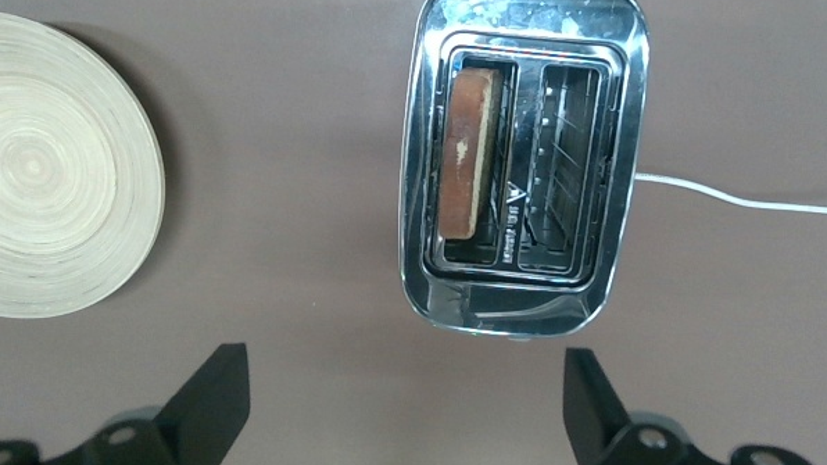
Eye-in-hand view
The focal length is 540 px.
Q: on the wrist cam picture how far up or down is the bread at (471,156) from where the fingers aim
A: Up by 5 centimetres.
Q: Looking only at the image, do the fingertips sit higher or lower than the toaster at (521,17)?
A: Lower.
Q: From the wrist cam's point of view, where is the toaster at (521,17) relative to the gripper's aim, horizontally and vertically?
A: Right by 6 centimetres; up by 13 centimetres.
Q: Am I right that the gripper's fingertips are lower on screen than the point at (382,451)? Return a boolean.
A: False.
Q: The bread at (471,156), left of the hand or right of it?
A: Right.
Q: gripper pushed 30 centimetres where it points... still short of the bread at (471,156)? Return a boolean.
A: False
